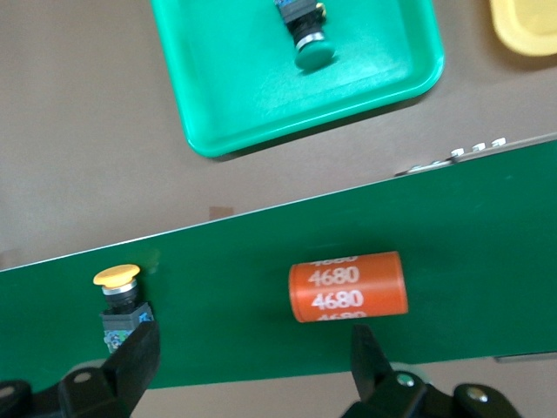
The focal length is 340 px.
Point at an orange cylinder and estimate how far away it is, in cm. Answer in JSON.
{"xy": [359, 286], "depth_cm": 22.6}
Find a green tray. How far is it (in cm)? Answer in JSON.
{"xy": [244, 96], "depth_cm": 35.4}
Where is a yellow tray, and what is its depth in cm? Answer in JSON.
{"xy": [525, 23], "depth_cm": 28.5}
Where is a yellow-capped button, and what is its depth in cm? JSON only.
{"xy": [113, 278], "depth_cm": 30.1}
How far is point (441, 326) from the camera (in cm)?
26.2
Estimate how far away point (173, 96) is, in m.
0.37
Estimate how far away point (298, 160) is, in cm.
34.7
